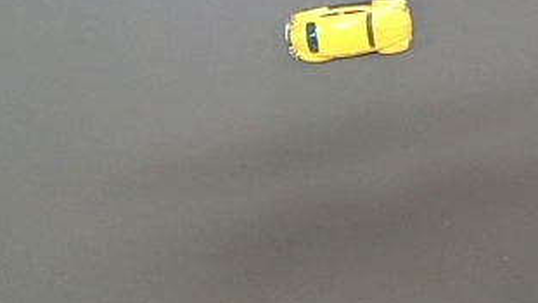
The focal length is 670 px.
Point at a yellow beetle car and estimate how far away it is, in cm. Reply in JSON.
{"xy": [343, 30], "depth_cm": 56.8}
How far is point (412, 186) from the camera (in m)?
0.630
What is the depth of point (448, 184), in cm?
63.0
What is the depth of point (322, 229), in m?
0.636
